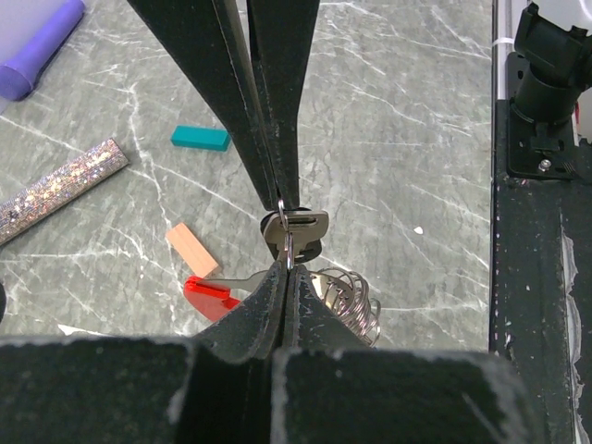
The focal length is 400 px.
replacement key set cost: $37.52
Which of the spot at (296, 227) and the point at (555, 283) is the camera farther from? Probably the point at (555, 283).
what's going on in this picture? a black gripper is holding a bunch of keys by a metal ring above a grey marbled surface with a few small blocks and a sparkly strip on it.
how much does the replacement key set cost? $37.52
What is the distance between the camera and the point at (160, 190)? A rough figure will do. It's about 50 cm away.
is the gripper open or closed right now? closed on a metal ring
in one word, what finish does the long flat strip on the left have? glittery
Let me know whether the point at (591, 93) is farther from the camera than 20 cm. Yes or no? yes
the depth at the point at (360, 119)? A rough figure will do. 51 cm.
